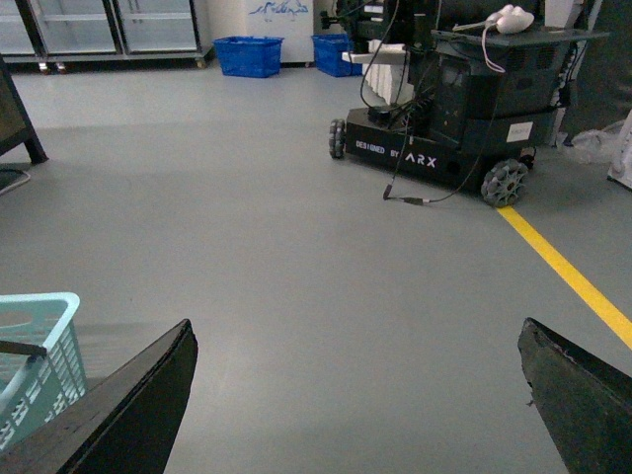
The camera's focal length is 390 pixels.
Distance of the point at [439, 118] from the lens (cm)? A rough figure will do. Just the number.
132
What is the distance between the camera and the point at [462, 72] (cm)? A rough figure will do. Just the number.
116
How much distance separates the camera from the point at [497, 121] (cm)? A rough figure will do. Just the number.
118
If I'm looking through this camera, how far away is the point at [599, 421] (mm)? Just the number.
74
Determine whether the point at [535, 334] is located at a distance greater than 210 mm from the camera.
no
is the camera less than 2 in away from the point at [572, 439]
no
